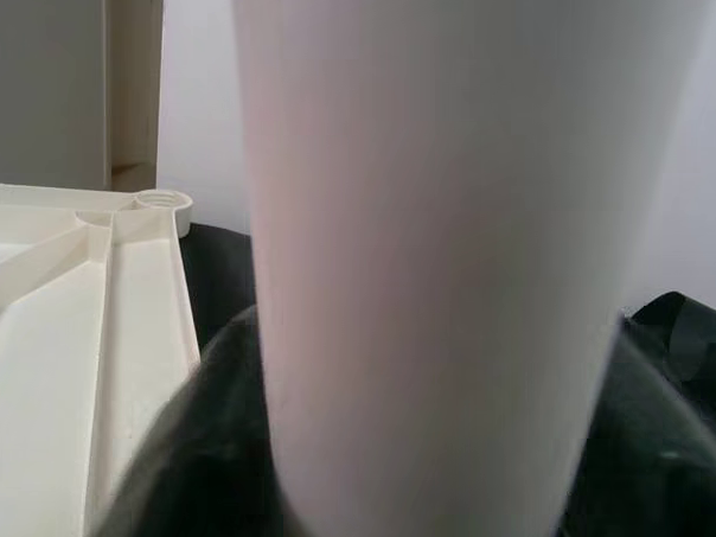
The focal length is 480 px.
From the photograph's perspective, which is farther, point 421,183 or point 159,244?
point 159,244

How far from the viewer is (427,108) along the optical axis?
0.05m

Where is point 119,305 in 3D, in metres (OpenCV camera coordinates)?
(-0.154, 0.024, 0.311)

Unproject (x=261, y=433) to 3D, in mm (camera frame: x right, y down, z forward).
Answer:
(-11, 20, 57)

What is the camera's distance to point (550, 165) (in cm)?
4.9

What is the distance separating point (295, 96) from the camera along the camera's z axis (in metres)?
0.05

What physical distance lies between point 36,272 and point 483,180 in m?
0.37

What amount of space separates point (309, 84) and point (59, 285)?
1.127 feet

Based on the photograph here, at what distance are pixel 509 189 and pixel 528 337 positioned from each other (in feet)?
0.06

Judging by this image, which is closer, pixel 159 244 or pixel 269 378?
pixel 269 378

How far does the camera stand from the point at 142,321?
300mm

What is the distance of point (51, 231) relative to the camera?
0.38 meters

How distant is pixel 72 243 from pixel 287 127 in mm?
379

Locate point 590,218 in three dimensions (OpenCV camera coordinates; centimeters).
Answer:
(2.6, -0.6, 5.3)

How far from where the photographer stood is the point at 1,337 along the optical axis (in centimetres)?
26.4

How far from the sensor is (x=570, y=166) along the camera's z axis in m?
0.05

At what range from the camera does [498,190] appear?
0.05m

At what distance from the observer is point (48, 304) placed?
0.30 metres

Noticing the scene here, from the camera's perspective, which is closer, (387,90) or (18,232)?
(387,90)

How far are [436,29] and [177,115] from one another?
0.54 meters
